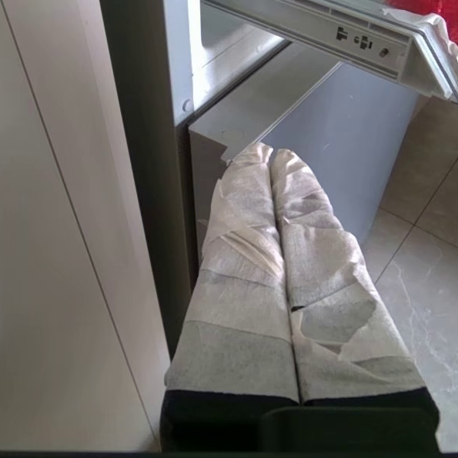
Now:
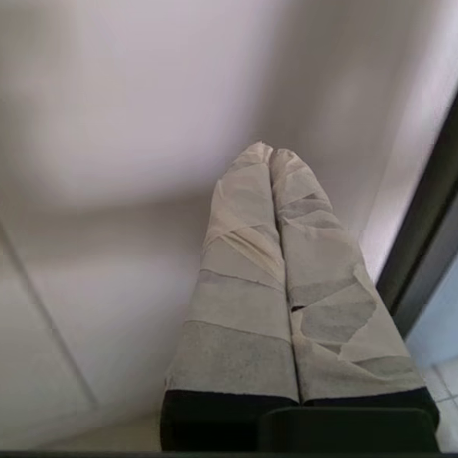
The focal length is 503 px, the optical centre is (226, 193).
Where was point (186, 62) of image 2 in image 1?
hidden
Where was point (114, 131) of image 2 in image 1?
out of view
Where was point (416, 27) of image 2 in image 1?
hidden
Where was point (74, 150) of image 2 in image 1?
out of view
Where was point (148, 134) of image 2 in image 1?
hidden
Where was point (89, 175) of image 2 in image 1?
out of view
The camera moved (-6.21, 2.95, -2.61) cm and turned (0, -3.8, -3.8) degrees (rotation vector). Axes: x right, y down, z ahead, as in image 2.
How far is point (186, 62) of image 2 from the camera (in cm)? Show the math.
In image 1: hidden, so can't triangulate
Estimated depth ≈ 42.4 cm
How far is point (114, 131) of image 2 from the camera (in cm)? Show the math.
In image 1: out of view, so can't triangulate
Estimated depth ≈ 45.1 cm
